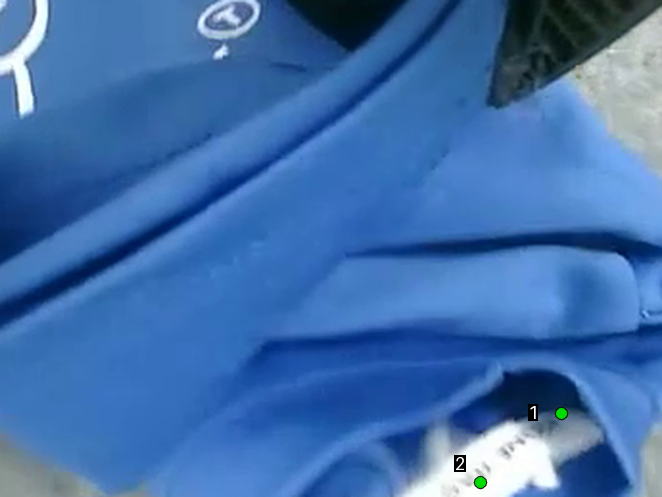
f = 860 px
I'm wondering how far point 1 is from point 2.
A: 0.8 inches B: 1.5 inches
A
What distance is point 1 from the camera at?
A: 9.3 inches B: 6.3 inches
B
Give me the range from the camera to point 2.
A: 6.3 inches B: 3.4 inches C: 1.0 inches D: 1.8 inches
A
